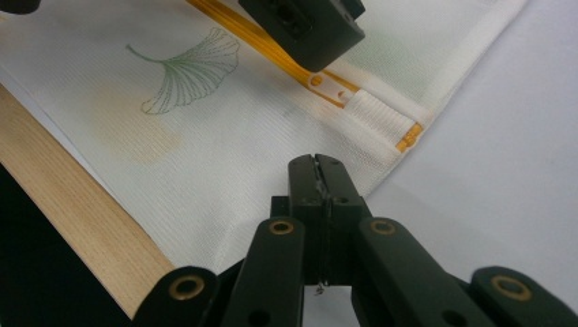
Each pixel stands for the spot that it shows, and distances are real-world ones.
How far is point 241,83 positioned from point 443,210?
96 mm

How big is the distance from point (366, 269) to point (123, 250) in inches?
3.88

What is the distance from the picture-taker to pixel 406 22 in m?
0.132

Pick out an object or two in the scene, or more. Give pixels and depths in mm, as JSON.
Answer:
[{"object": "cloth", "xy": [205, 169], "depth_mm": 120}]

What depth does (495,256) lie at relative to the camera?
0.098 meters

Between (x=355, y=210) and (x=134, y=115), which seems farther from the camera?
(x=134, y=115)

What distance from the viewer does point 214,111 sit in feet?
0.421

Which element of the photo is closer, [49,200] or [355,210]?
[355,210]

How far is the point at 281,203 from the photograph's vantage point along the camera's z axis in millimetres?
79

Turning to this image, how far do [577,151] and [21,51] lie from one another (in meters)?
0.260

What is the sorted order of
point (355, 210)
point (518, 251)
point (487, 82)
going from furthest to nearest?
point (487, 82), point (518, 251), point (355, 210)

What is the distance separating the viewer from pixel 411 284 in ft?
0.148

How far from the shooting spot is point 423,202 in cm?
10.6

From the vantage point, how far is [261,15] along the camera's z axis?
0.099 metres

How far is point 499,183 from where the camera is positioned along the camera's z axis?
106 millimetres

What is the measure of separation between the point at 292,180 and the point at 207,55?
91 millimetres

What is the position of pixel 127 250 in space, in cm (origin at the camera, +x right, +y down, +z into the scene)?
(-6.3, 3.4, 11.5)

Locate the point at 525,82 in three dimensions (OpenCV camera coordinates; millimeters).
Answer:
(95, -32, 118)
